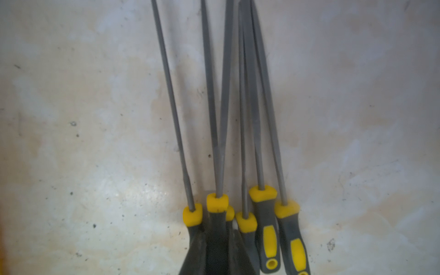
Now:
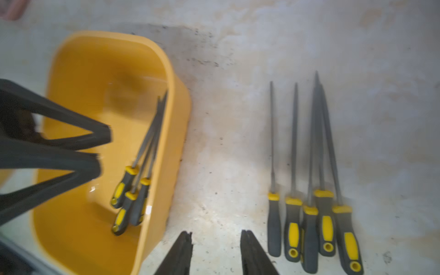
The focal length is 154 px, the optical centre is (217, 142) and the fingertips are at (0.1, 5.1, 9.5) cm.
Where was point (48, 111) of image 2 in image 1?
out of view
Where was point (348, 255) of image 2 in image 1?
[295, 266]
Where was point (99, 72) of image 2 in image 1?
out of view
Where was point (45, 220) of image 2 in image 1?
out of view
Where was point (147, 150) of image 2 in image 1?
out of view
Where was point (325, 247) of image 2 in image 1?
[267, 265]
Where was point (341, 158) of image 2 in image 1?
[285, 135]
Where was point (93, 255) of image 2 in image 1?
out of view
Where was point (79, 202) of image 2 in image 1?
out of view
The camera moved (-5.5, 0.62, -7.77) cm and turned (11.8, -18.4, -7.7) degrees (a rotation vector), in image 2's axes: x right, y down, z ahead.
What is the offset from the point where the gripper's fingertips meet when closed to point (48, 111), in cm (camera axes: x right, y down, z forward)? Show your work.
Same point in image 1: out of view, so can't triangulate
Depth by eye ≈ 12.3 cm
Right of the camera ≈ -13.5 cm
Down from the camera ≈ -2.3 cm
From the fingertips = (right, down, depth) − fingertips = (-13.5, -2.3, 12.3) − (0.1, 5.1, 9.5) = (-13.6, -7.4, 2.8) cm
Between the fingers? no
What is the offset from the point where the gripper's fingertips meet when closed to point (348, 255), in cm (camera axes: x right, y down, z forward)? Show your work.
Same point in image 1: (295, 266)
Lens distortion: small
Corrected for the turn = (295, 266) rotated by (-11.8, 18.4, 7.7) degrees = (377, 404)
Shift in y = 404 − 255 = 149 px
Pixels from centre = 404 − 142 = 262 px
Depth = (focal length × move down − pixels from centre × move ahead) ÷ shift = (154 × 0.62 − 262 × (-7.77)) ÷ 149 = (95.48 − (-2035.74)) ÷ 149 = 2131.22 ÷ 149 = 14.3 cm
Right of the camera ≈ 12.3 cm
Down from the camera ≈ 9.8 cm
From the fingertips = (right, down, depth) − fingertips = (12.3, 9.8, 14.3) − (0.1, 5.1, 9.5) = (12.2, 4.7, 4.8) cm
Between the fingers? no
